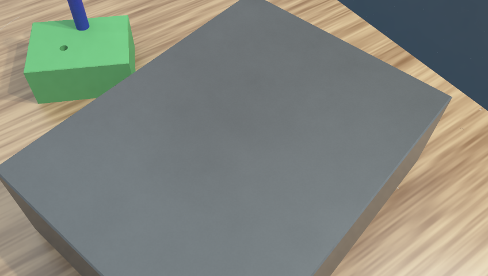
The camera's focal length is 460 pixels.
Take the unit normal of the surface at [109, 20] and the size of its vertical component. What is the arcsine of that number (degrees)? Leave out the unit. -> 90
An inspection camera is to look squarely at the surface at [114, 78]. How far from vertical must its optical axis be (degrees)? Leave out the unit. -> 90
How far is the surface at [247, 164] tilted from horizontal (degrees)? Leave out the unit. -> 0
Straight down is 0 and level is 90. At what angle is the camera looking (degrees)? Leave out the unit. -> 38
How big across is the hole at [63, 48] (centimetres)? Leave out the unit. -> 0.6
